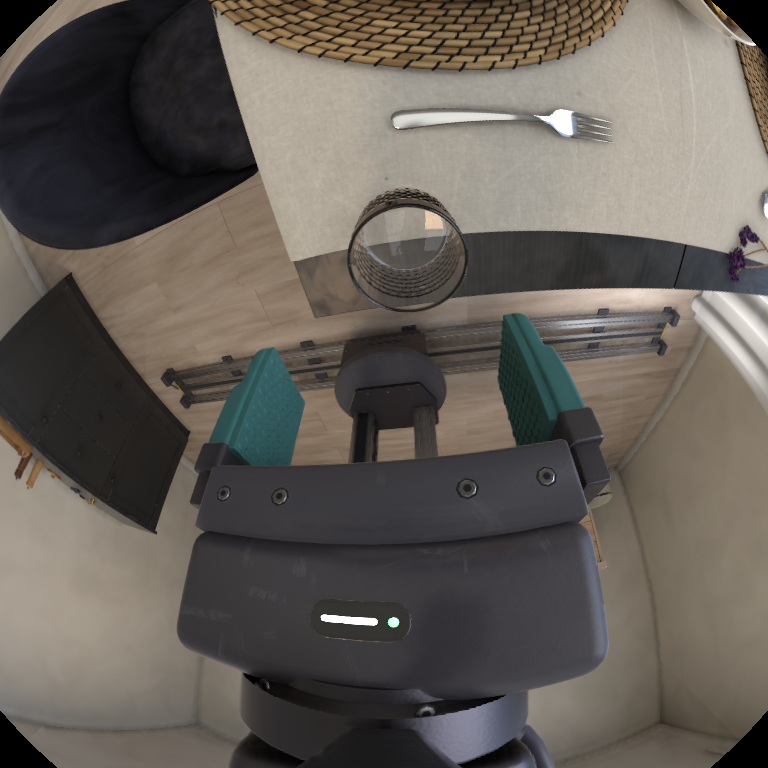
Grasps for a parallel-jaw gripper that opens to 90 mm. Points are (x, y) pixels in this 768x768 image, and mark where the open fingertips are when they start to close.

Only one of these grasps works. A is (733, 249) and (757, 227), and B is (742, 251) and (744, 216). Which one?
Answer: B

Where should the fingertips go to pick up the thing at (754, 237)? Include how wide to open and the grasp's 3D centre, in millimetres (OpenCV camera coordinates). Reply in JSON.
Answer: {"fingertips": [[740, 221], [752, 246]], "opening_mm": 62, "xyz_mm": [487, -201, 151]}

